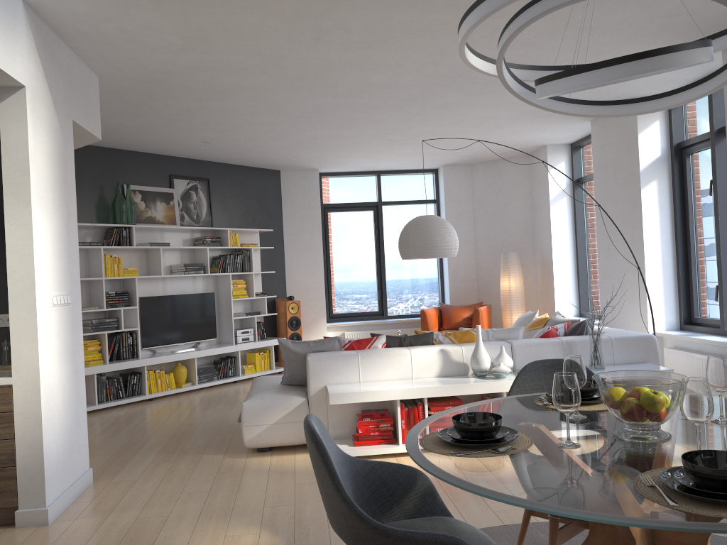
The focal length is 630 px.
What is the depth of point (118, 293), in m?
7.250
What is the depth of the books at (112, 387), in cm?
706.9
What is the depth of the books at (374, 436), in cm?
472.3
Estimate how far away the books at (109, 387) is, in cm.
702.0
